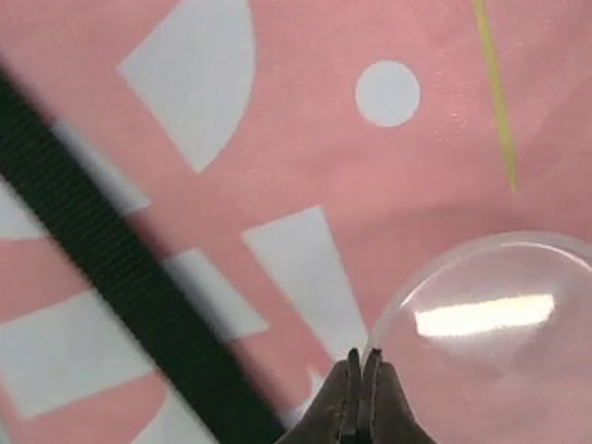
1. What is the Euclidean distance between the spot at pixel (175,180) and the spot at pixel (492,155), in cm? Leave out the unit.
8.2
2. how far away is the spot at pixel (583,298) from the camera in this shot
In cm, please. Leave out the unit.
17.4
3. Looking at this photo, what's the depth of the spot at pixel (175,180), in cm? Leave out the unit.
19.4
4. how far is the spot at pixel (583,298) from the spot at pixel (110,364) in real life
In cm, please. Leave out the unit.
12.8
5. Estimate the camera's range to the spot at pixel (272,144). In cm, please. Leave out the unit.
18.7
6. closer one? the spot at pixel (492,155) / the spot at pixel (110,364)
spot at pixel (492,155)
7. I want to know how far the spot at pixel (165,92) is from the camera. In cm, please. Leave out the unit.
18.9
